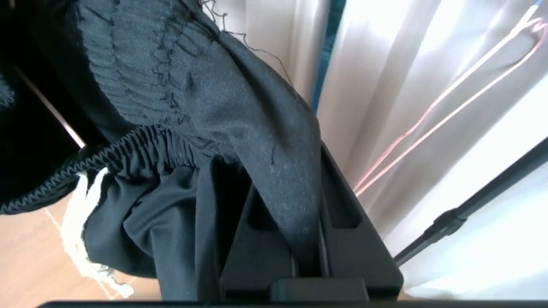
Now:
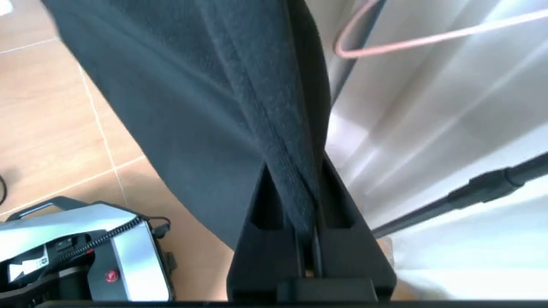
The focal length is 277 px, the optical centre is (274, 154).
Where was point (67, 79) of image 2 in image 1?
[34, 224]
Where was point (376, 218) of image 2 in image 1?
hidden
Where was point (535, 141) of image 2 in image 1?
[460, 168]
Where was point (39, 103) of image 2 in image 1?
[9, 261]
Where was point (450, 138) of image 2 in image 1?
[403, 176]
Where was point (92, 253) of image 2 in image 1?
out of view
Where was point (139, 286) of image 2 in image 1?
out of view
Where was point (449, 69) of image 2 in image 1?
[382, 131]
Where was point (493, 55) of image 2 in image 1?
[408, 119]
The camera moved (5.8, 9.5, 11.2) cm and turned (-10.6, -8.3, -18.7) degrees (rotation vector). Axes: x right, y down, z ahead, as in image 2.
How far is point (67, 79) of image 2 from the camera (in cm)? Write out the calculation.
In image 1: (34, 224)
Lens distortion: too large to triangulate
Depth ~ 124.5 cm
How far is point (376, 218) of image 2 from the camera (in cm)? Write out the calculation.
In image 1: hidden, so can't triangulate
Depth ~ 107.0 cm
